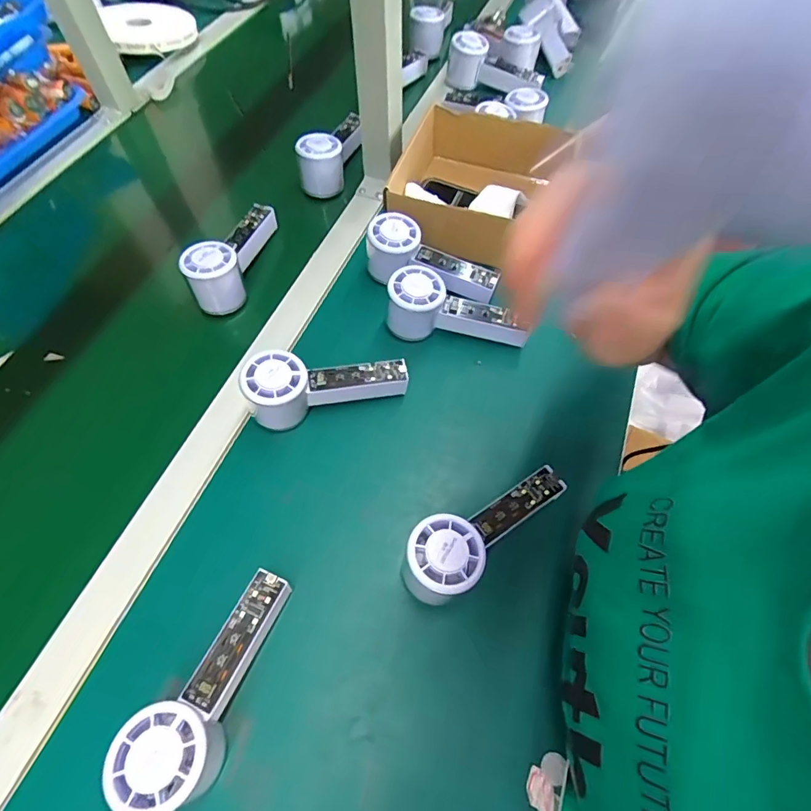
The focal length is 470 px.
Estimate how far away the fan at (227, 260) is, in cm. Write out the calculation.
Opposite edges: (187, 283), (277, 224)
True size ≈ 12.3 cm
Size in pixels = √((277 − 187)² + (283 − 224)²) = 108 px
Distance from the camera = focal length × true size / size in pixels = 470 × 12.3 / 108 = 53.5 cm
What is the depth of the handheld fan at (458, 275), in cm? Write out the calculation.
Opposite edges: (366, 250), (499, 274)
True size ≈ 15.2 cm
Size in pixels = √((499 − 366)² + (274 − 250)²) = 135 px
Distance from the camera = focal length × true size / size in pixels = 470 × 15.2 / 135 = 52.9 cm
